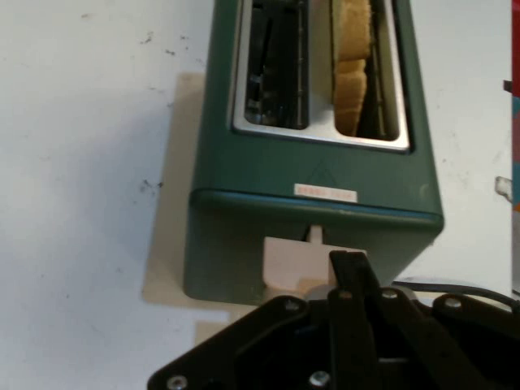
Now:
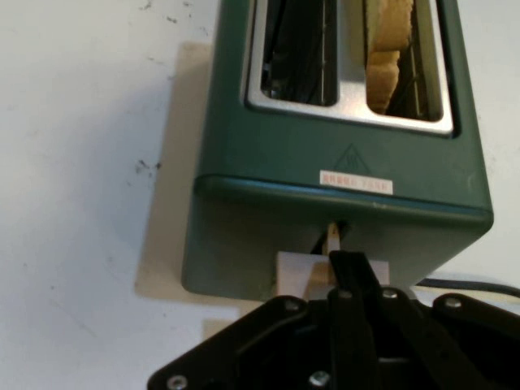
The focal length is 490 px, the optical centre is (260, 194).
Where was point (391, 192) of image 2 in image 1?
[355, 200]
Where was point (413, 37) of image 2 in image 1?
[378, 67]
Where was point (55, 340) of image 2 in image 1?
[70, 342]
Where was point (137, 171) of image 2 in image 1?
[141, 190]
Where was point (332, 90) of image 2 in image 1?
[306, 115]
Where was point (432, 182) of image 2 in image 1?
[390, 191]
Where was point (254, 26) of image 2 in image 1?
[239, 63]
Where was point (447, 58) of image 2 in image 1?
[405, 86]
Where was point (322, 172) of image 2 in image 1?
[296, 185]
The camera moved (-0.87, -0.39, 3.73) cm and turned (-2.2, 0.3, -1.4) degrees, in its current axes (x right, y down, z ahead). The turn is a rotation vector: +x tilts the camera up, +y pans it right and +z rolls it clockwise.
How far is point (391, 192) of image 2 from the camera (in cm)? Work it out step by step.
Match in image 1: (355, 200)
Lens distortion: small
Without the rotation = (355, 200) rotated by (2.2, -0.3, 1.4) degrees = (352, 183)
Parallax in x = 352 - 391 = -39 px
Pixels from centre = 352 - 260 = 92 px
Depth = (focal length × move right - pixels from centre × move ahead) / parallax = (490 × (-0.87) - 92 × 3.73) / (-39) = (-426.3 - 343.16) / (-39) = -769.46 / (-39) = 19.7 cm
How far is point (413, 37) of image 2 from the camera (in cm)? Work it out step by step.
Match in image 1: (378, 67)
Lens distortion: small
Without the rotation = (378, 67) rotated by (2.2, -0.3, 1.4) degrees = (380, 50)
Parallax in x = 380 - 413 = -33 px
Pixels from centre = 380 - 260 = 120 px
Depth = (focal length × move right - pixels from centre × move ahead) / parallax = (490 × (-0.87) - 120 × 3.73) / (-33) = (-426.3 - 447.6) / (-33) = -873.9 / (-33) = 26.5 cm
